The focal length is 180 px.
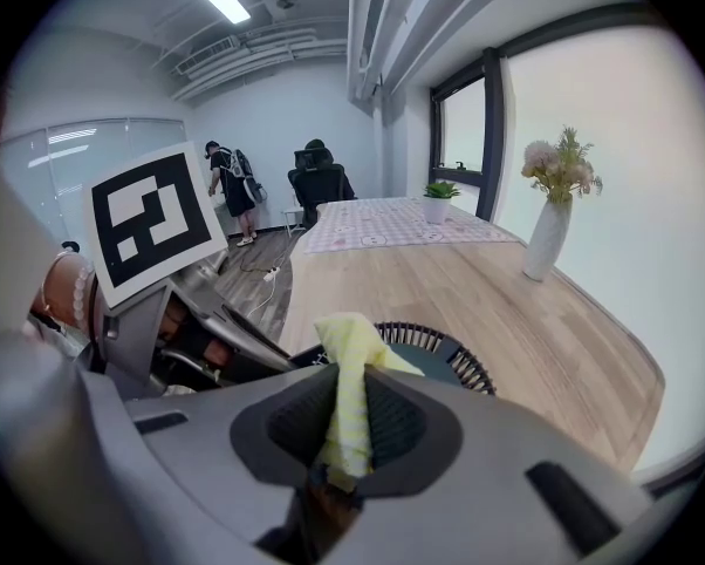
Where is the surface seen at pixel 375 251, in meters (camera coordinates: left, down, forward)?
(-0.061, -0.083, 0.467)

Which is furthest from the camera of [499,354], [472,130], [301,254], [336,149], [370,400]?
[336,149]

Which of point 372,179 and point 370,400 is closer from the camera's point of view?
point 370,400

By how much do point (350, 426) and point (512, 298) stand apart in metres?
0.36

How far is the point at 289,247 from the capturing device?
8.213 ft

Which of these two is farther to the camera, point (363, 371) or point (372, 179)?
point (372, 179)

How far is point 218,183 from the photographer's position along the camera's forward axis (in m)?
2.44

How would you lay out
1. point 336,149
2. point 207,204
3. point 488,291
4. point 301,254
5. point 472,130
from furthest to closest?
point 336,149 > point 472,130 > point 301,254 > point 488,291 > point 207,204

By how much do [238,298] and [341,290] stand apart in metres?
1.72

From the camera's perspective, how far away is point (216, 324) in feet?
0.26

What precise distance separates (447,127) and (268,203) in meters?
2.92

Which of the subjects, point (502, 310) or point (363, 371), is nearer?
point (363, 371)

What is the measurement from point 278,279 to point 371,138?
8.111 ft

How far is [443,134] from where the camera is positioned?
1.39 meters

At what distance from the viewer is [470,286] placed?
0.31 metres

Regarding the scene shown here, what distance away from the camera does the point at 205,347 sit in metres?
0.08

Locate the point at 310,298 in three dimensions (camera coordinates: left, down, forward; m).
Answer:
(0.079, 0.030, 0.331)

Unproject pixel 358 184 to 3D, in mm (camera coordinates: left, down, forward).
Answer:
(-106, -1595, 2666)

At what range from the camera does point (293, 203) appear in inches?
112.90

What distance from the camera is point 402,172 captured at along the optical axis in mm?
1885

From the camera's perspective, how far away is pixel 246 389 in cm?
6.5

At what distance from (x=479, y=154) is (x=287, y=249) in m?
2.47

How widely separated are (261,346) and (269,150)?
3.40 metres
